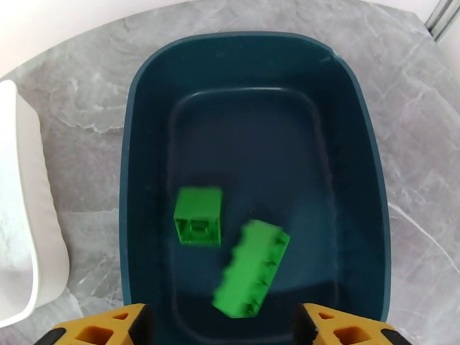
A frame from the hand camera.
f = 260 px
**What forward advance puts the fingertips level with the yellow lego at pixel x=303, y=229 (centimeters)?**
This photo doesn't show any yellow lego.

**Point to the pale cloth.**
There isn't a pale cloth in this view.

**Point to a long green lego, then give the depth in centimeters.**
x=251, y=269, 16.2 centimetres

**Find a white tray. Give the pixel, then the depth in centimeters.**
x=11, y=234, 20.9 centimetres

**Is a square green lego visible?**
yes

